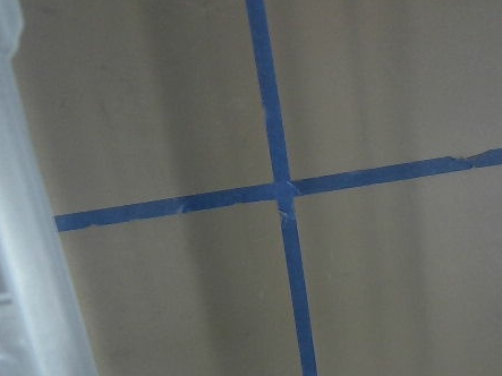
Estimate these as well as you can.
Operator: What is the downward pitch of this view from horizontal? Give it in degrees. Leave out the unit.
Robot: 77
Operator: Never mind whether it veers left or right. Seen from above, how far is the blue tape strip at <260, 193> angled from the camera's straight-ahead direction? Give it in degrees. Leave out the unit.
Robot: 85
